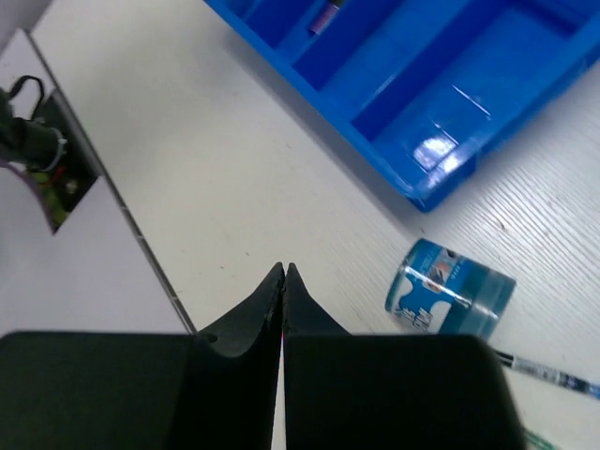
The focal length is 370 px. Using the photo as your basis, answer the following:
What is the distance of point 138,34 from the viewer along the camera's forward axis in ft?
1.70

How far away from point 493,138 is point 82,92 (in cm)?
58.0

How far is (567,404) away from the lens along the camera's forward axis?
25.8 centimetres

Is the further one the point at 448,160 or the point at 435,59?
the point at 435,59

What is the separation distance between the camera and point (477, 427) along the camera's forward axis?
1.14 inches

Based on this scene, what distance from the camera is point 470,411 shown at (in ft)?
0.10

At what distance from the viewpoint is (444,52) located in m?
0.30

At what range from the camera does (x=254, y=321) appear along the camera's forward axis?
0.09m

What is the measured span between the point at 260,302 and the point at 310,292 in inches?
10.01

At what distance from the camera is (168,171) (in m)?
0.45

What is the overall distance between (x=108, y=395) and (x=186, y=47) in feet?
1.72

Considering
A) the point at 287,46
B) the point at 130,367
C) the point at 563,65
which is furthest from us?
the point at 287,46

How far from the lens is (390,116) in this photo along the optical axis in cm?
32.7

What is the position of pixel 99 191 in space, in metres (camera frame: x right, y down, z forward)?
(-0.275, -0.053, 0.500)

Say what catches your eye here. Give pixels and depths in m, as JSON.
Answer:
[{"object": "tray", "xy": [394, 177], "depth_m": 0.247}, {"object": "blue-white tape roll", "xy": [450, 300], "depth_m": 0.242}, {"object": "thin pen", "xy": [548, 373], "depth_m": 0.261}]

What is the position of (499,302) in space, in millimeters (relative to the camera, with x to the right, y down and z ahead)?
(127, 46, 233)

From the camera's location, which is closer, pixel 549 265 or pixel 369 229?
pixel 549 265

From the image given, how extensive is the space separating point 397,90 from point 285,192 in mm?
145
